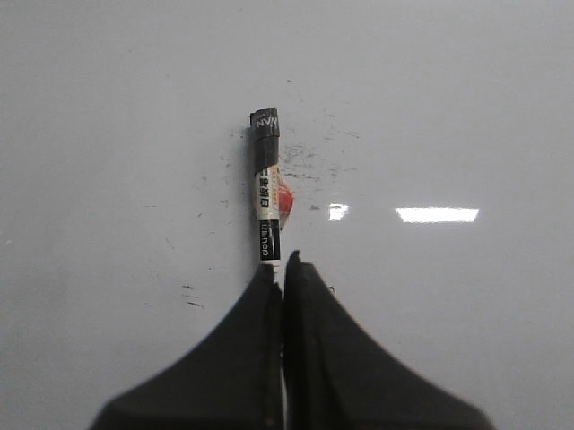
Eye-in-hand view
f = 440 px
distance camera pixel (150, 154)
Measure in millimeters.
335
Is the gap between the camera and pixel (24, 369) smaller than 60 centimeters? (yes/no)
Yes
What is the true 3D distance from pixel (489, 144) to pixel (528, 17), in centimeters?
10.6
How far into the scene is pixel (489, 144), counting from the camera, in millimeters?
334
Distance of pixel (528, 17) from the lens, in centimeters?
34.3
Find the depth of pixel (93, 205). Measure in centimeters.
33.2
